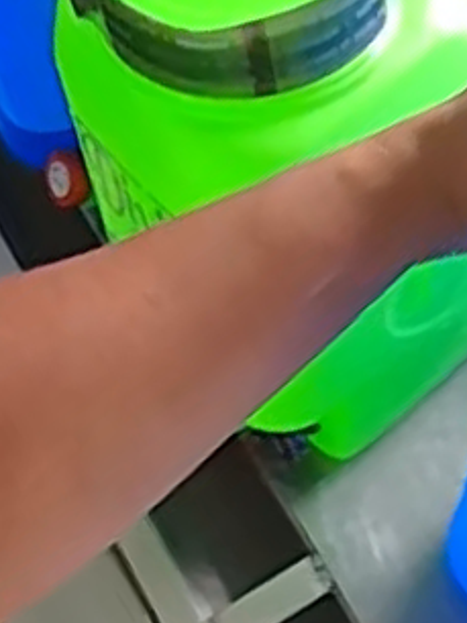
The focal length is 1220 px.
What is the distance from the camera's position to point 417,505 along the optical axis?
2.646 feet

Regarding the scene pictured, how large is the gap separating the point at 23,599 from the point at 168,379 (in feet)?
0.257

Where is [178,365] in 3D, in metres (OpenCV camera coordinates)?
(-0.016, 0.015, 0.365)

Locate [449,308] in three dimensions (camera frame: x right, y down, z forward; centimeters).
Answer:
(11.9, -0.2, 67.0)

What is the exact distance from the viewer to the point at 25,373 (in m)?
0.348

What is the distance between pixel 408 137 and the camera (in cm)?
39.0

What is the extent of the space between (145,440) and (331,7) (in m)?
0.176

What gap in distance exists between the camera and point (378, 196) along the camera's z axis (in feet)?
1.242

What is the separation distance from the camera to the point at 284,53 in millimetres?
448

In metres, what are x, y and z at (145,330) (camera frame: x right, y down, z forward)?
(-0.025, 0.005, 0.359)

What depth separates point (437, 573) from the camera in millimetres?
790

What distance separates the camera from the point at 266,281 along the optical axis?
371 millimetres

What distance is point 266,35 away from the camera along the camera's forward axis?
0.438 m

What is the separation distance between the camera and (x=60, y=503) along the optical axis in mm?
357
